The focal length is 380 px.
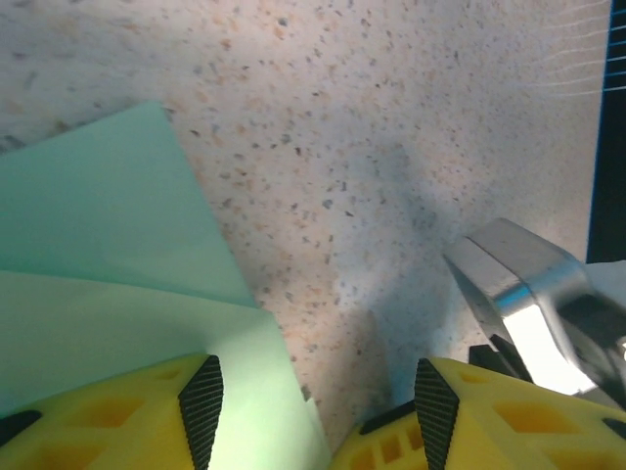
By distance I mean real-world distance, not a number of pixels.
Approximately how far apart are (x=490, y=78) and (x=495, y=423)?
0.205 meters

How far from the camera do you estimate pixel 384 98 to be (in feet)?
0.471

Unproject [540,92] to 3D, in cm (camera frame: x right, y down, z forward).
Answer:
(17.0, -10.6, 28.1)

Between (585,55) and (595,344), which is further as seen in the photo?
(585,55)

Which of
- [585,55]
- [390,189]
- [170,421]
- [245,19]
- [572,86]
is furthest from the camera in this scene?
[585,55]

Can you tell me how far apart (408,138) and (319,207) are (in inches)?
2.34

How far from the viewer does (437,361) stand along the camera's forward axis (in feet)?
0.275

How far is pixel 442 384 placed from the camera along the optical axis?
0.077 m

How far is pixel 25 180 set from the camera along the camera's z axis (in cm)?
6.8

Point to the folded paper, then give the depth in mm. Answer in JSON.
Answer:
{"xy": [98, 246], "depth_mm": 78}

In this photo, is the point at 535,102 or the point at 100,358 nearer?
the point at 100,358

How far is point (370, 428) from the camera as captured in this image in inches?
5.74

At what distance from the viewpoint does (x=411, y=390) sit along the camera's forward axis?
0.184 metres

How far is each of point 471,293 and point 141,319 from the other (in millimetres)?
94

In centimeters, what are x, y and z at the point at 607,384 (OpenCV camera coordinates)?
(7.2, 3.6, 9.2)

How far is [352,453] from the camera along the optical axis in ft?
0.458

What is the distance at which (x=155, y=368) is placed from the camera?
8.0 cm

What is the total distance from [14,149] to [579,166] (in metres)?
0.484
